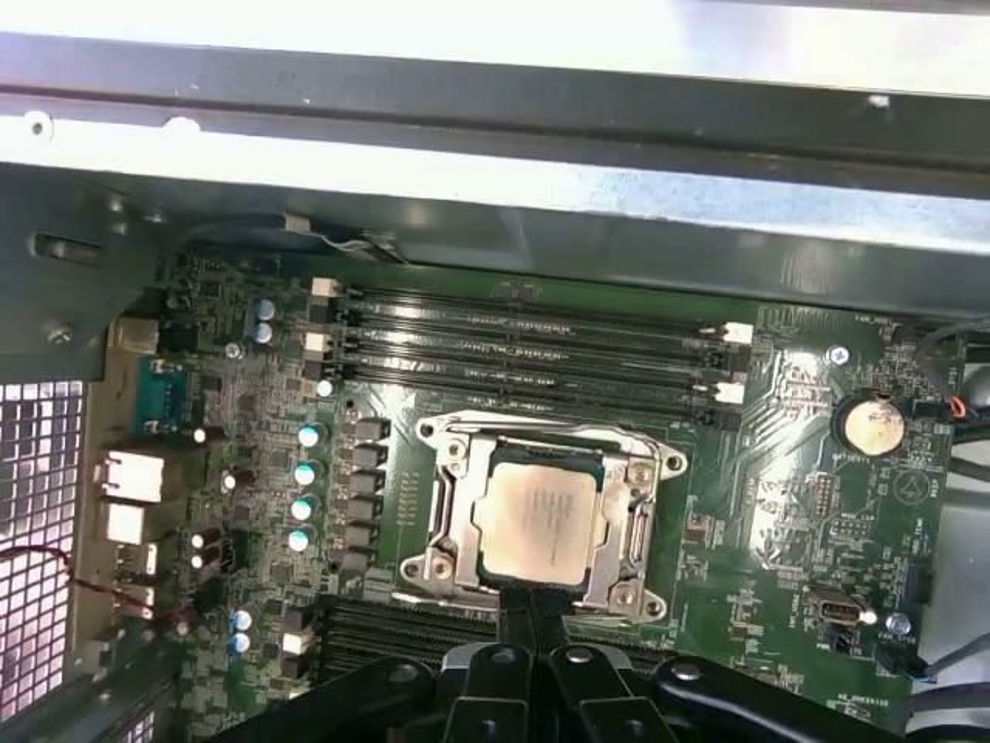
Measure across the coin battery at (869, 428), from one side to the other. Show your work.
Real size ≈ 2.1 cm
Opposite edges: (869, 398), (869, 455)
Apparent size = 455 - 398 = 57 px
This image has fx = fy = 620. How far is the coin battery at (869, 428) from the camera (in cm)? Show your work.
Distance from the camera = focal length · real size / apparent size = 620 · 2.1 / 57 = 22.8 cm
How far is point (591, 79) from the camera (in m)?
0.081
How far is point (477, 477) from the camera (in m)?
0.234
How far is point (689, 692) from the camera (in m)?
0.104
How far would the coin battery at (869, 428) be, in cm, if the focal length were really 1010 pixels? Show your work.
Distance from the camera = focal length · real size / apparent size = 1010 · 2.1 / 57 = 37.2 cm
